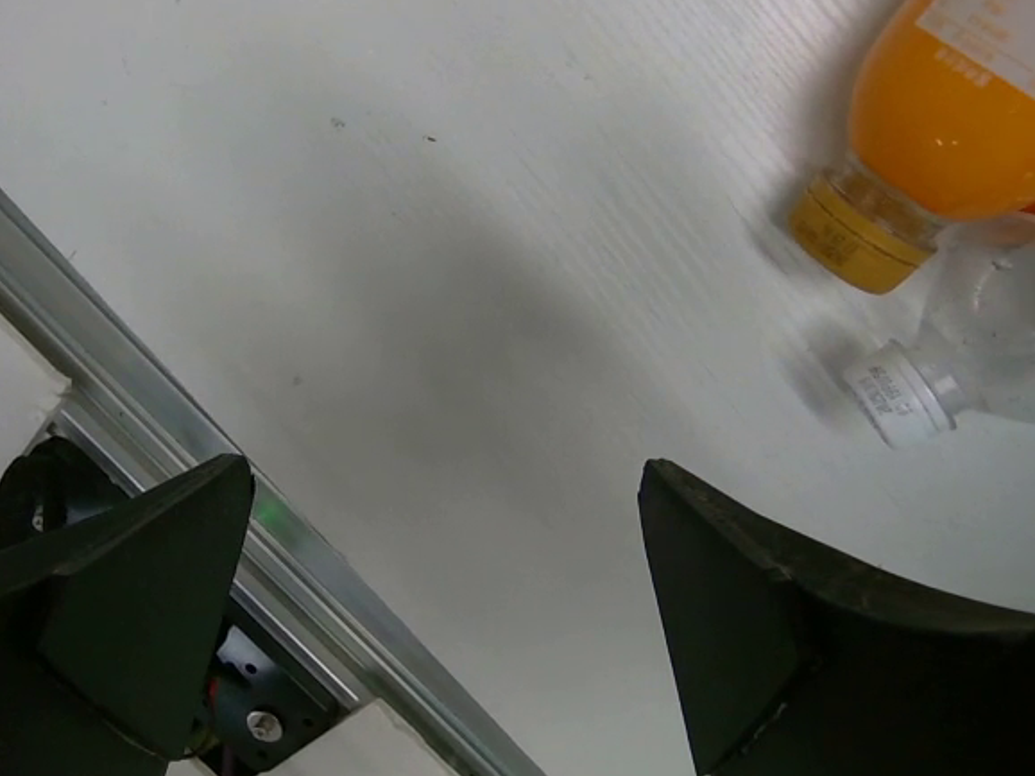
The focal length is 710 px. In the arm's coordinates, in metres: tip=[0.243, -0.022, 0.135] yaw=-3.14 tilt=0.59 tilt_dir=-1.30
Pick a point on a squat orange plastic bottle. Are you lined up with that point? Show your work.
Squat orange plastic bottle: at (951, 113)
Where the gripper would land: (514, 334)
Gap right in the image ≈ 0.113 m
Gap up in the image ≈ 0.075 m
Image right, in the arm's axes = (cos(yaw), sin(yaw)) = (cos(-3.14), sin(-3.14)) = (-1.000, -0.002)
Image up, in the arm's axes = (-sin(yaw), cos(yaw)) = (0.002, -1.000)
Move = gap right · image right + gap up · image up = 0.113 · (-1.000, -0.002) + 0.075 · (0.002, -1.000) = (-0.113, -0.075) m
Target = tip + move = (0.243, -0.022) + (-0.113, -0.075) = (0.130, -0.097) m
Distance to move = √((-0.113)² + (-0.075)²) = 0.136 m
Lined up (within 0.02 m)? 0.136 ≥ 0.02, so no
